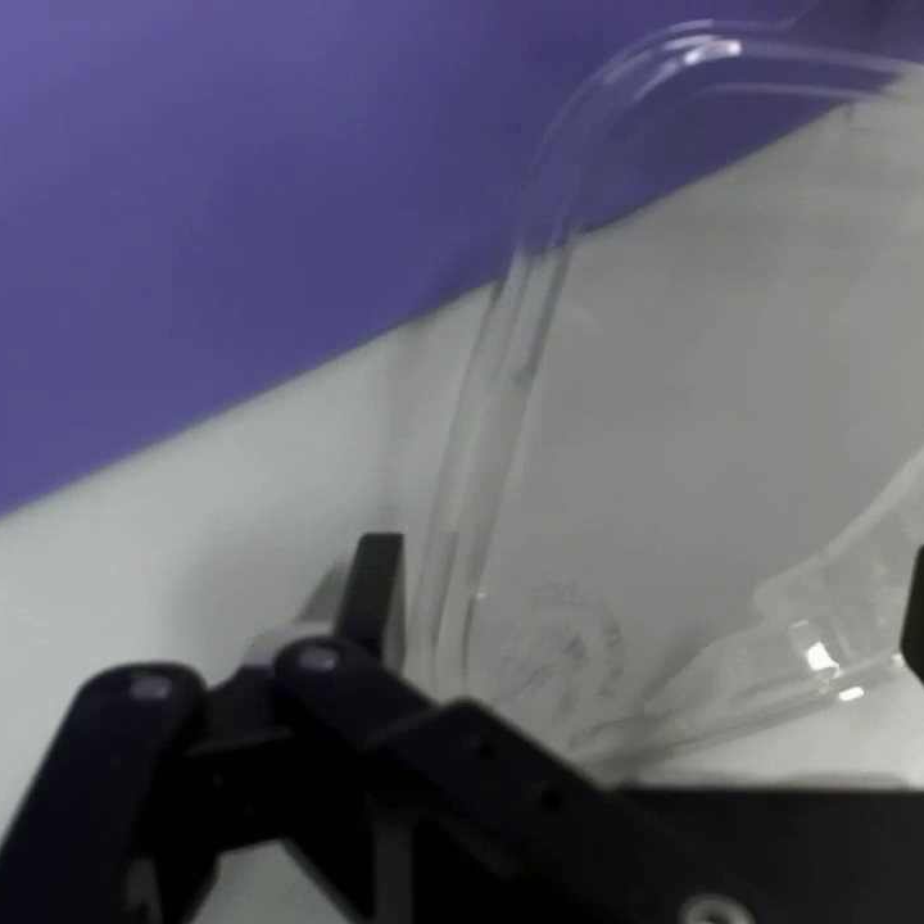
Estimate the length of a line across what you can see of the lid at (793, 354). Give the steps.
True size ≈ 16.3 cm
Edges: (665, 751), (889, 60)
Apparent size = √((889 − 665)² + (751 − 60)²) = 726 px
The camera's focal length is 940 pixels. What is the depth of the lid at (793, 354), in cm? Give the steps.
Depth = focal length × true size / apparent size = 940 × 16.3 / 726 = 21.1 cm
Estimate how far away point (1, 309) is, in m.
0.13
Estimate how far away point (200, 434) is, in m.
0.15
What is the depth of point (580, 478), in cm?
18.9
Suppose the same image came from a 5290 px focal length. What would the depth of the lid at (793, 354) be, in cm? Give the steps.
Depth = focal length × true size / apparent size = 5290 × 16.3 / 726 = 118.8 cm
